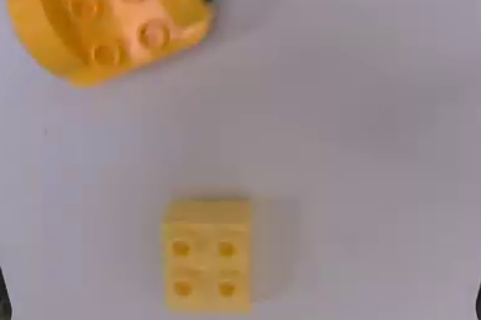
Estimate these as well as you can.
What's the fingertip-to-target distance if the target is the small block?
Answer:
76 millimetres
